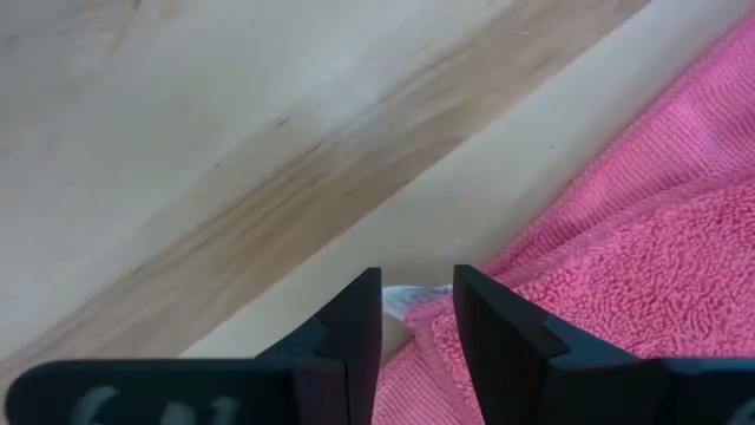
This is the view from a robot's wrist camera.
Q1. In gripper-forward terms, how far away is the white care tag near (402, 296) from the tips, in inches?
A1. ~0.6in

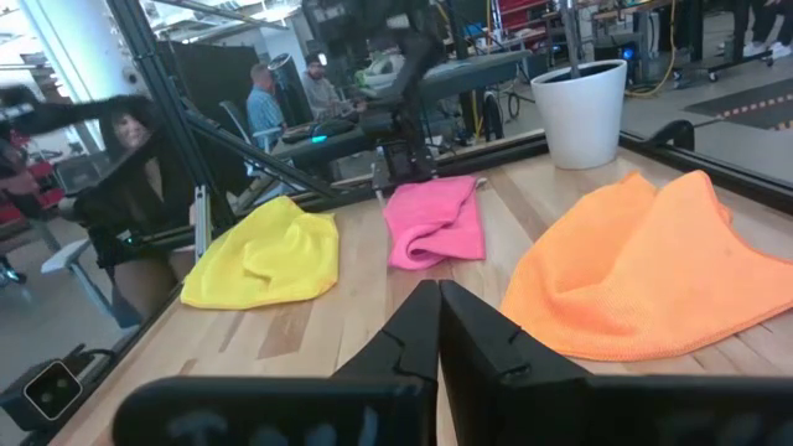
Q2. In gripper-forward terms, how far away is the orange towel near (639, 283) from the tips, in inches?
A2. ~6.7in

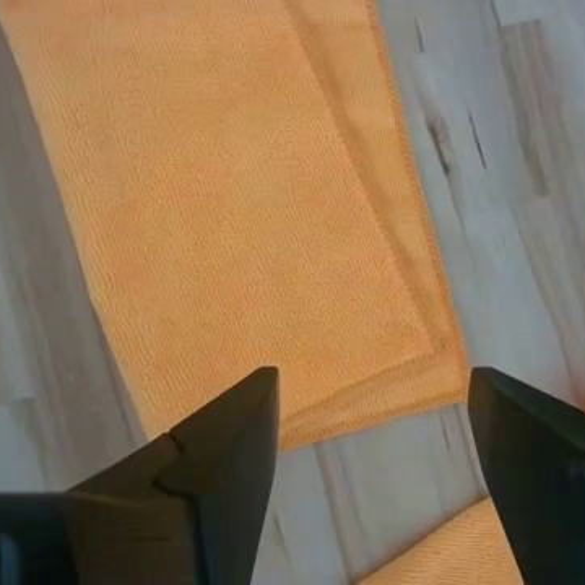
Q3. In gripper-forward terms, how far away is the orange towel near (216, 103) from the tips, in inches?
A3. ~6.5in

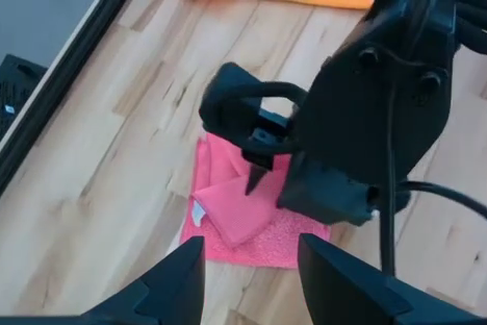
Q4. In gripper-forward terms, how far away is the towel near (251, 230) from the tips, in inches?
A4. ~8.9in

